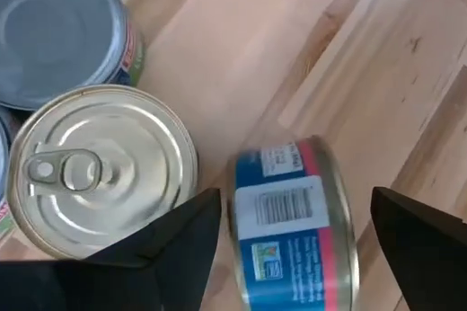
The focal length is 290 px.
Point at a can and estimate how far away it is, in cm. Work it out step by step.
Pixel: (103, 168)
Edges: (12, 211), (178, 119)
Apparent size = √((178 − 12)² + (211 − 119)²) = 190 px
Actual size ≈ 8.4 cm
Distance = focal length × actual size ÷ apparent size = 290 × 8.4 ÷ 190 = 12.8 cm
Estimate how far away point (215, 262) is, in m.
0.177
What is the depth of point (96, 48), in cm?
15.1
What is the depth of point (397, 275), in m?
0.087
